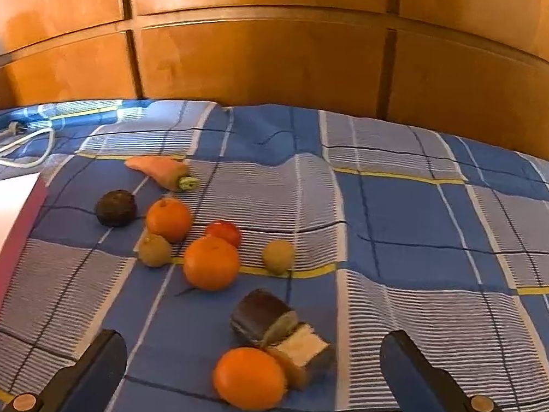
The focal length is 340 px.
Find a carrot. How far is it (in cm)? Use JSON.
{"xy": [172, 173], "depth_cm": 32.5}
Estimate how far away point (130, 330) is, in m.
0.215
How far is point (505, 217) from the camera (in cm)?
29.4
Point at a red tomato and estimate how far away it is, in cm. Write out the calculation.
Location: (224, 230)
Edge pixels: (209, 224), (241, 238)
Apparent size = √((241 − 209)² + (238 − 224)²) = 35 px
Physical size ≈ 2.8 cm
Depth = focal length × physical size ÷ apparent size = 340 × 2.8 ÷ 35 = 27.2 cm
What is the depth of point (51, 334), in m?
0.207
